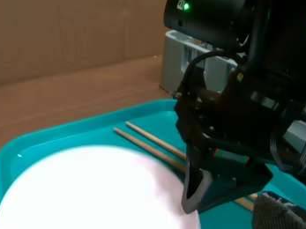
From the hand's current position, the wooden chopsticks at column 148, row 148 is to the right.
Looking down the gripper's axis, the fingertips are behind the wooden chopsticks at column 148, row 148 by 25cm.
